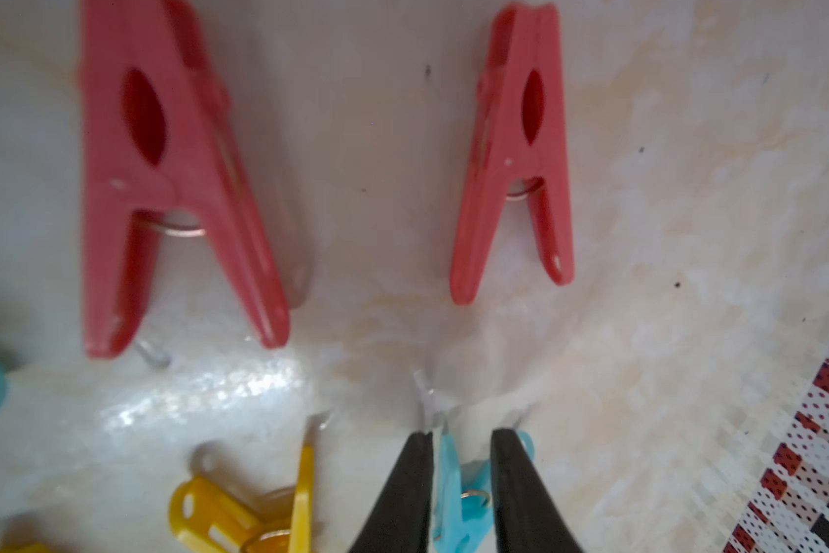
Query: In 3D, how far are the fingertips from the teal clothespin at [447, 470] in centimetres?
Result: 1 centimetre.
